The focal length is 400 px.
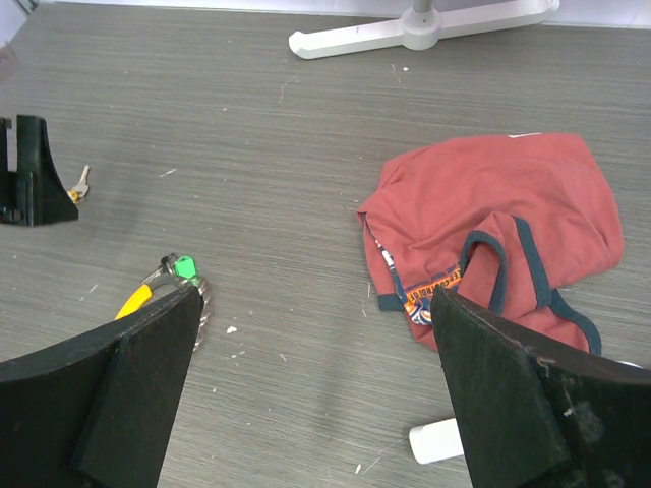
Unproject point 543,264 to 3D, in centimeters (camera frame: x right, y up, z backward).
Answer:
(21.2, -1.5, -37.5)

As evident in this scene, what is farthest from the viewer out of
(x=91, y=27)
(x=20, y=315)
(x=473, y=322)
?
(x=91, y=27)

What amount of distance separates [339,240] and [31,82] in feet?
1.962

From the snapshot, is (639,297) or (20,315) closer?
(639,297)

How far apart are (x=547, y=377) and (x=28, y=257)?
0.595 metres

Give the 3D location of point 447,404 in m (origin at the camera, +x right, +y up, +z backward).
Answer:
(0.118, -0.144, -0.368)

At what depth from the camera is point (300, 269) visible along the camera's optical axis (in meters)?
0.446

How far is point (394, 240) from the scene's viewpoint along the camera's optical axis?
1.324ft

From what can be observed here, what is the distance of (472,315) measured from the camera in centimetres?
11.1

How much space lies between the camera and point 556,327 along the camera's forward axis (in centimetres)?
36.3

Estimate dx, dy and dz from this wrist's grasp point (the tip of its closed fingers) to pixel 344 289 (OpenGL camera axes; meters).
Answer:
(0.028, -0.026, -0.280)

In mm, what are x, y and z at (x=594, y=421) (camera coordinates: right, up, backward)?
(43, -27, -61)

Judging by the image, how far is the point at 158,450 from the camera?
0.113 metres

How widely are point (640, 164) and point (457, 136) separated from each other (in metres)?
0.202

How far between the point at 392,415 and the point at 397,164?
27.5 centimetres

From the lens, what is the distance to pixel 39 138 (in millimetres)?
351

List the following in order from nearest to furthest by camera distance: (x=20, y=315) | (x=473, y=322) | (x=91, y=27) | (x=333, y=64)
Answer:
(x=473, y=322), (x=20, y=315), (x=333, y=64), (x=91, y=27)

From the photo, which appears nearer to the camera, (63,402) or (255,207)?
(63,402)

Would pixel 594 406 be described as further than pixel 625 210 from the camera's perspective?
No

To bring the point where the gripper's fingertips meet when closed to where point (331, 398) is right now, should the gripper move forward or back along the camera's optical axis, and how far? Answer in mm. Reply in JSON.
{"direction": "forward", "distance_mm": 235}

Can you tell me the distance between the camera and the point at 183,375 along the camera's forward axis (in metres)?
0.133

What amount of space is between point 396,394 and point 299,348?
0.105 meters

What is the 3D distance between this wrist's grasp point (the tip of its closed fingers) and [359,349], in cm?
26.8

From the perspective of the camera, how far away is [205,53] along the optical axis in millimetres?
623

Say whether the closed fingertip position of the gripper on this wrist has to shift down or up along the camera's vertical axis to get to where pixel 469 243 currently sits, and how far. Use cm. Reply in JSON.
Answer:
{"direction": "up", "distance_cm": 2.3}

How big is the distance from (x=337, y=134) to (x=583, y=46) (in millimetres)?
353

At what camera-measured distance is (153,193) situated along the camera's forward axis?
51.9 cm
